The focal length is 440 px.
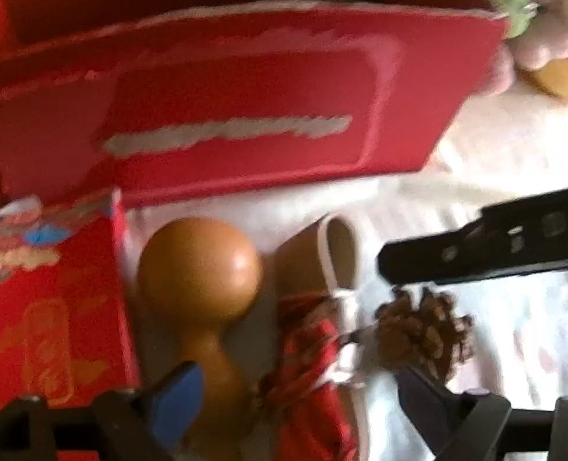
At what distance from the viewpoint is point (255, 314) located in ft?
0.736

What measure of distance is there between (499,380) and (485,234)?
154 mm

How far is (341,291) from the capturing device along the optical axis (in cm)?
18.7

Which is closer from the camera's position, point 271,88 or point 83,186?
point 271,88

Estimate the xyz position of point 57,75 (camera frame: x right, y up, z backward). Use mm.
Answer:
(-87, 61, -143)

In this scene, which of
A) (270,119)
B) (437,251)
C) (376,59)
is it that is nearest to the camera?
(437,251)

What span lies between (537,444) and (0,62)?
0.667 feet

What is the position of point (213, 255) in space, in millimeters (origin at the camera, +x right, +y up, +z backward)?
(-30, -11, -184)

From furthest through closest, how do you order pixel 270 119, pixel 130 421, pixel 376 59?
pixel 270 119, pixel 376 59, pixel 130 421

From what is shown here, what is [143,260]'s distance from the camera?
187 millimetres

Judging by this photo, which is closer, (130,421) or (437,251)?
(130,421)

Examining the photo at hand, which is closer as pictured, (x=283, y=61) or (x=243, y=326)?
(x=283, y=61)

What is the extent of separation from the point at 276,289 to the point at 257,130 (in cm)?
8.4

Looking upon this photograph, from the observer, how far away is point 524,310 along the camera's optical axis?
243 millimetres

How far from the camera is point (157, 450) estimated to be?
0.231 feet

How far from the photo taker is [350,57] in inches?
6.84

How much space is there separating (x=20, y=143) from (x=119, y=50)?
0.223ft

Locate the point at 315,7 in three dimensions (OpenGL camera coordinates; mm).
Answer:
(11, 84, -147)

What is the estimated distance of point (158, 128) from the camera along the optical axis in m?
0.189

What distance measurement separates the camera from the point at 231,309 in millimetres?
187

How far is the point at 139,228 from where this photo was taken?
0.242 meters

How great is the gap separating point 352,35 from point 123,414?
6.13 inches

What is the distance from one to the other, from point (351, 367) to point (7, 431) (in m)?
0.141
